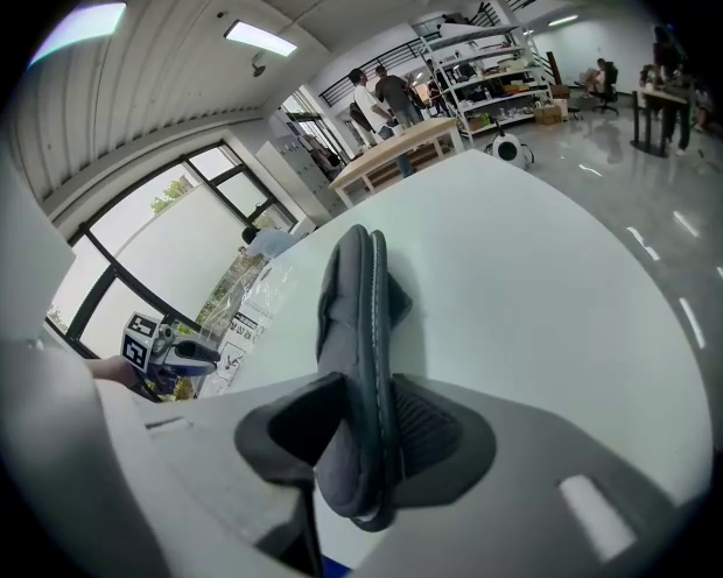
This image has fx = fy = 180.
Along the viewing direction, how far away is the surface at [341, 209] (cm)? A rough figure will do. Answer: That's 367 cm.
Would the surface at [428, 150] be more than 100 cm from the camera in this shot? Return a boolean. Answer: true
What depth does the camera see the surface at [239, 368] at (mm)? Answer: Depth: 307 mm.
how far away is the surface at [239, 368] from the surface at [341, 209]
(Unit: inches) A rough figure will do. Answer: That's roughly 153 in.
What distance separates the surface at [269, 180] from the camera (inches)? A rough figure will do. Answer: Close to 109 in.
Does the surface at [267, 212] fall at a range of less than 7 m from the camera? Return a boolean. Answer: true
